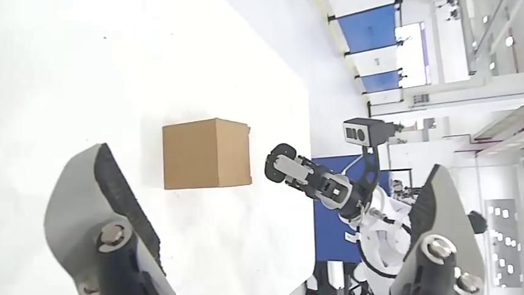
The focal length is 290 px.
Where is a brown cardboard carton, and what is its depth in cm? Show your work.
Position in the image: (208, 153)
Opposite edges: (164, 155), (249, 151)
Span in pixels = sqrt((249 - 164)^2 + (155 - 151)^2) = 85 px
Actual span ≈ 10.7 cm
Distance from the camera = focal length * actual span / span in pixels = 290 * 10.7 / 85 = 36.5 cm
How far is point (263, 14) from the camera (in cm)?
237.9
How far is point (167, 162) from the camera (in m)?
0.361
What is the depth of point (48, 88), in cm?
24.4
